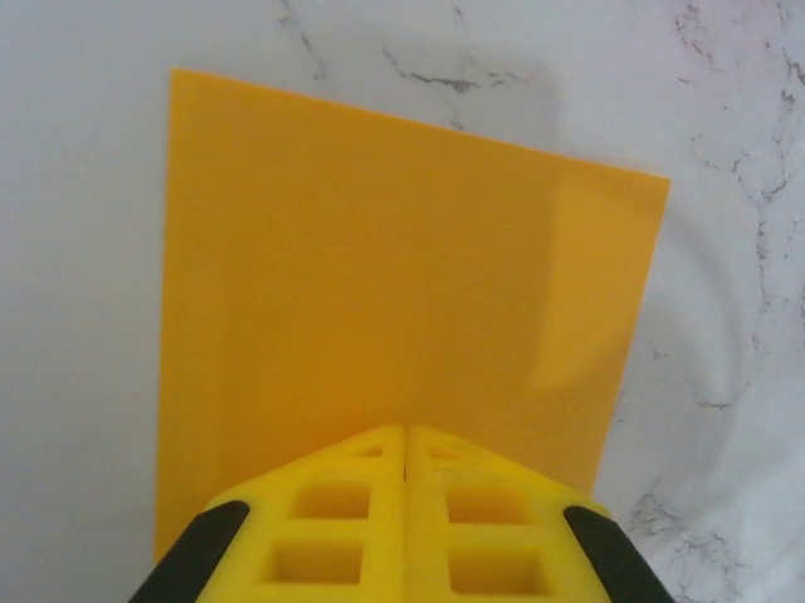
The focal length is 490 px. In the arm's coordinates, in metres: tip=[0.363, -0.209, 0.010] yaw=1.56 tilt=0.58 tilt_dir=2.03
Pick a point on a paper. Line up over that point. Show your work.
Paper: at (403, 278)
Spot straight below the gripper: (405, 452)
Gap right in the image ≈ -0.002 m
Gap up in the image ≈ 0.035 m
Image right, in the arm's axes = (cos(yaw), sin(yaw)) = (cos(1.56), sin(1.56)) = (0.011, 1.000)
Image up, in the arm's axes = (-sin(yaw), cos(yaw)) = (-1.000, 0.011)
Move = gap right · image right + gap up · image up = -0.002 · (0.011, 1.000) + 0.035 · (-1.000, 0.011) = (-0.035, -0.002) m
Target = tip + move = (0.363, -0.209) + (-0.035, -0.002) = (0.328, -0.211) m
Distance to move = √((-0.035)² + (-0.002)²) = 0.035 m
Lined up before the move (within 0.02 m)? 0.035 ≥ 0.02, so no
